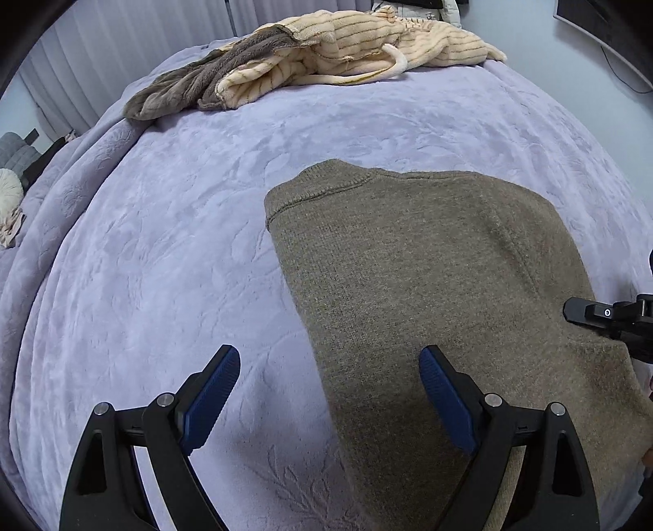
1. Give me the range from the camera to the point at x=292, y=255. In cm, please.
15 centimetres.
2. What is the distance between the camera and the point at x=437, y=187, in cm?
16 centimetres.
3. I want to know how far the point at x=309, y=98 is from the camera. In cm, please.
26 centimetres.
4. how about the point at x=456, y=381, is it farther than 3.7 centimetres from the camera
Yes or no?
Yes.
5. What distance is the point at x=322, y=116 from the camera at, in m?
0.23 metres.
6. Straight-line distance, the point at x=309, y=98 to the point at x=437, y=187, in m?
0.21 metres.
